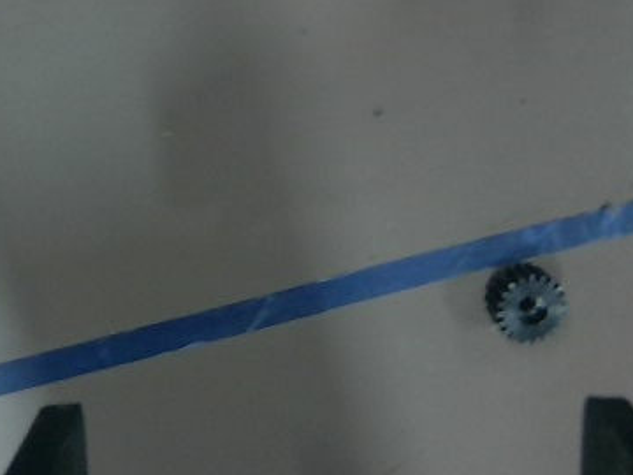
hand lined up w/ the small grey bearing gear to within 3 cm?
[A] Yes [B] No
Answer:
B
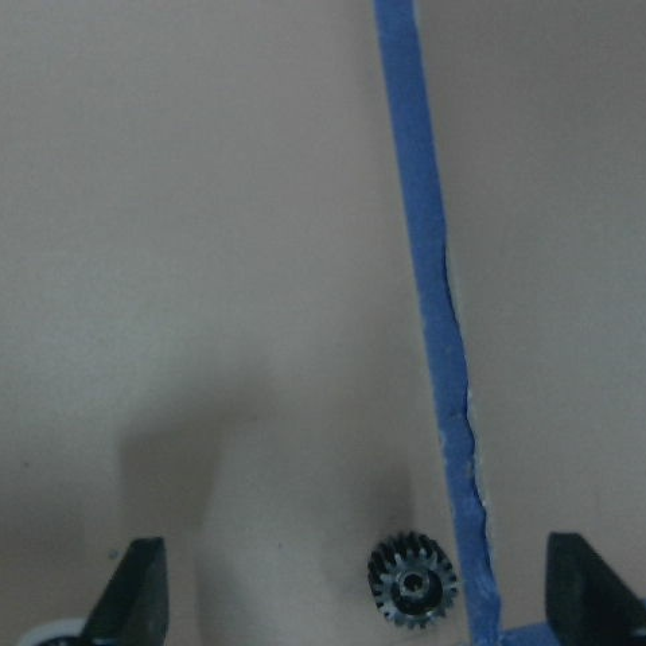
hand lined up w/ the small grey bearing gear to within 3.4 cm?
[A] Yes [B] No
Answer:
A
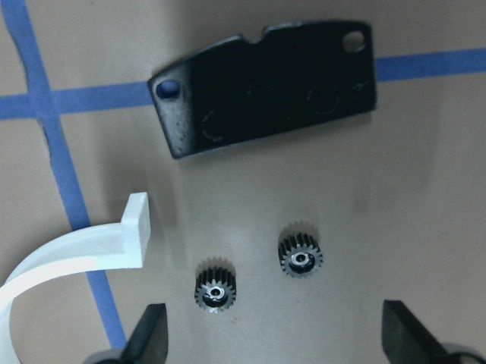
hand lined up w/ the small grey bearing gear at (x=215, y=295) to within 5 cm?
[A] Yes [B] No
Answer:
A
